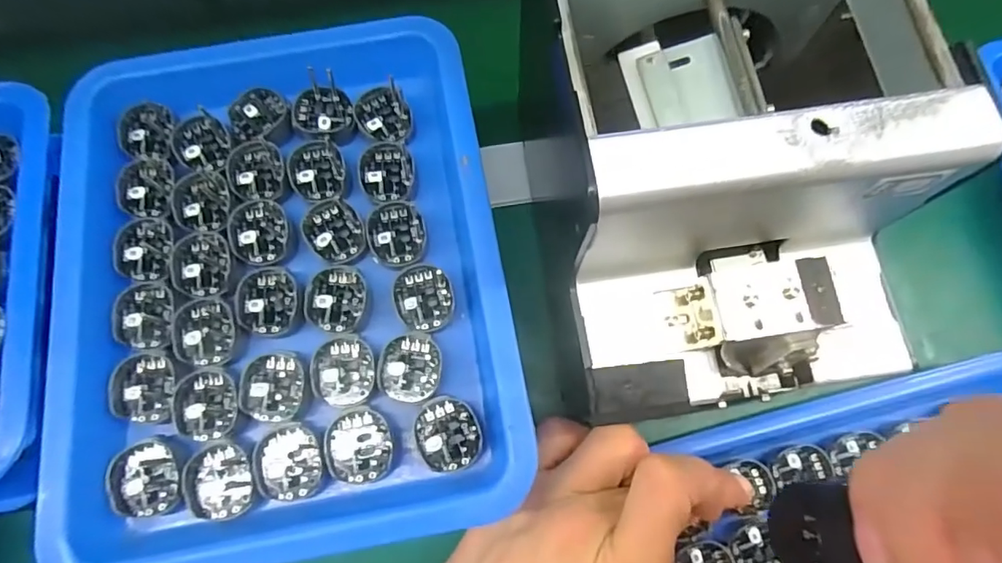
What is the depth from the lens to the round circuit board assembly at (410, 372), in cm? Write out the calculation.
Opposite edges: (410, 333), (410, 403)
Real size across the view ≈ 2.8 cm
Size in the image = 403 − 333 = 70 px
Focal length ≈ 530 px
Distance from the camera = focal length × real size ÷ size in the image = 530 × 2.8 ÷ 70 = 21.2 cm
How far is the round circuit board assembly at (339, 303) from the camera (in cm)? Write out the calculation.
Opposite edges: (336, 266), (336, 333)
Real size across the view ≈ 2.8 cm
Size in the image = 333 − 266 = 67 px
Distance from the camera = focal length × real size ÷ size in the image = 530 × 2.8 ÷ 67 = 22.1 cm
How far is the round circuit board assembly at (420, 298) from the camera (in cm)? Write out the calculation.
Opposite edges: (423, 264), (423, 332)
Real size across the view ≈ 2.8 cm
Size in the image = 332 − 264 = 68 px
Distance from the camera = focal length × real size ÷ size in the image = 530 × 2.8 ÷ 68 = 21.8 cm
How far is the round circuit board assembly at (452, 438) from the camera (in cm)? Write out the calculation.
Opposite edges: (448, 396), (448, 472)
Real size across the view ≈ 3.0 cm
Size in the image = 472 − 396 = 76 px
Distance from the camera = focal length × real size ÷ size in the image = 530 × 3.0 ÷ 76 = 20.9 cm
